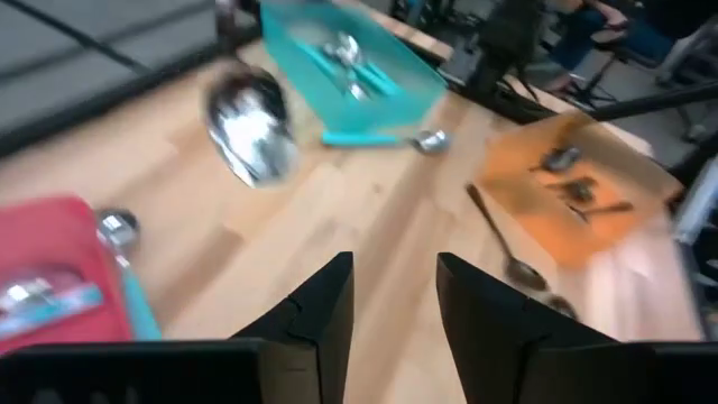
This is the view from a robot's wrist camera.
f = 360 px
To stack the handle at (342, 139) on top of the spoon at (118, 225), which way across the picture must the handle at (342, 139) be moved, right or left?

Left

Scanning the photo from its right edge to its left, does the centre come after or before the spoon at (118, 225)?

Before

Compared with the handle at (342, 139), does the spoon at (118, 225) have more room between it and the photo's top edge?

Yes

